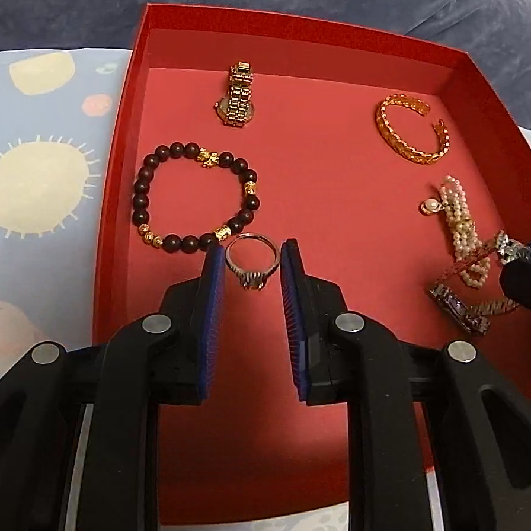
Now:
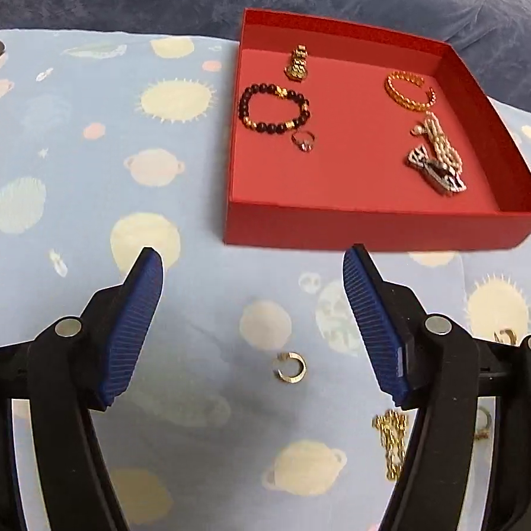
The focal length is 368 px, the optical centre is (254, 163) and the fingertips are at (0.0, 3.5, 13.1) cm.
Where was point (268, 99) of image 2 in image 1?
[185, 172]
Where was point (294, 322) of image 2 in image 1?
out of view
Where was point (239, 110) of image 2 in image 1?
[134, 205]
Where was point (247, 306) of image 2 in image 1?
out of view
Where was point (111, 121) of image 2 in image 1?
out of view
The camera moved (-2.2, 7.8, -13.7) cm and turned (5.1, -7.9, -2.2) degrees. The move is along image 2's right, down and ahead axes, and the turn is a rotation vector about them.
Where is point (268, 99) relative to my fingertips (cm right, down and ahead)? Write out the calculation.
Same point in image 1: (185, 172)
Lens distortion: small
Corrected for the turn = (185, 172) rotated by (-5.1, 7.9, 2.2) degrees = (235, 203)
Disparity in y = 203 - 99 = 104 px
Pixels from centre = 203 - 163 = 40 px
Depth = (focal length * move down - pixels from centre * move ahead) / disparity = (368 * 7.8 - 40 * (-13.7)) / 104 = (2870.4 - (-548)) / 104 = 3418.4 / 104 = 32.9 cm
Right of the camera = (x - centre x) * depth / focal length = (268 - 254) * 32.9 / 368 = 1.3 cm
Down from the camera = (y - centre y) * depth / focal length = (99 - 163) * 32.9 / 368 = -5.7 cm
From the fingertips = (right, down, depth) - fingertips = (1.3, -5.7, 32.9) - (0.0, 3.5, 13.1) = (1.3, -9.2, 19.8) cm
Between the fingers? no
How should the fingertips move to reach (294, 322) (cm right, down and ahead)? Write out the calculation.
Same point in image 1: out of view, so can't triangulate
Estimated depth ≈ 19.8 cm
Right of the camera ≈ 2.3 cm
Down from the camera ≈ 9.2 cm
From the fingertips = (right, down, depth) - fingertips = (2.3, 9.2, 19.8) - (0.0, 3.5, 13.1) = (2.3, 5.7, 6.7) cm
Between the fingers? no
